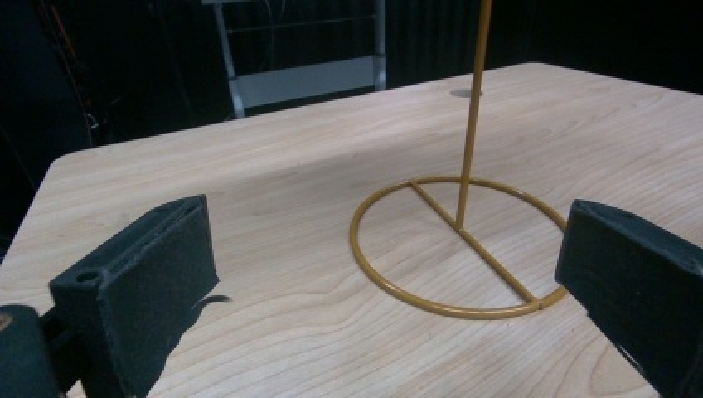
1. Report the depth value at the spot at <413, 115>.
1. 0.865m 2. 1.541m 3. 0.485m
3. 0.485m
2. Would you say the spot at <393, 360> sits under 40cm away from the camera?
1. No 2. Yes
2. Yes
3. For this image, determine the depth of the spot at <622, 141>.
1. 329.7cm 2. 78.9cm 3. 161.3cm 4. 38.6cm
4. 38.6cm
